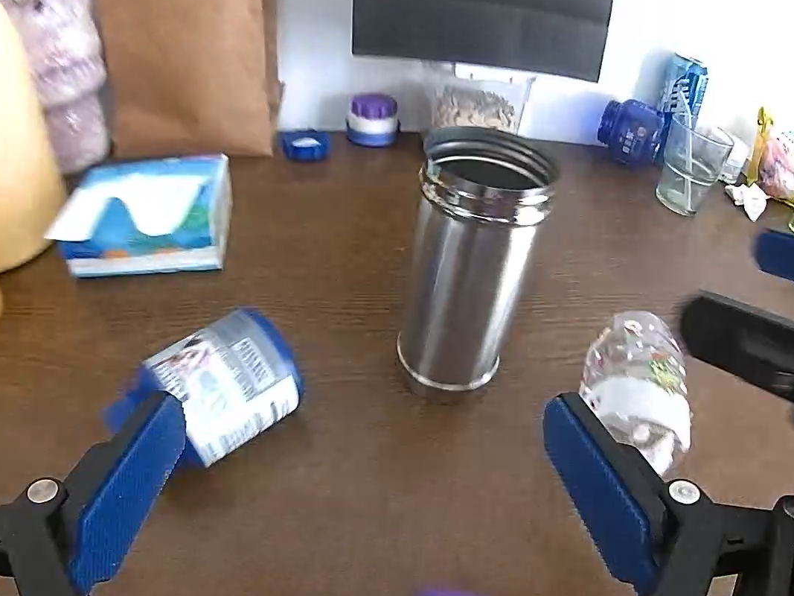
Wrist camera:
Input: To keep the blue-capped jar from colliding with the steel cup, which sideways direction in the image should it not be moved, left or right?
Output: right
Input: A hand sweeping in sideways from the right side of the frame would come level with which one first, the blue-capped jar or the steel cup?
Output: the steel cup
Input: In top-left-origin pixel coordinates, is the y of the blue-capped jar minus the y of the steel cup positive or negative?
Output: positive
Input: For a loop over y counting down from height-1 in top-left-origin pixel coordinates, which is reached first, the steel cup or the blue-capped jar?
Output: the blue-capped jar
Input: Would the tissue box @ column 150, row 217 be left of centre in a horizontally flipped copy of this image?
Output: no
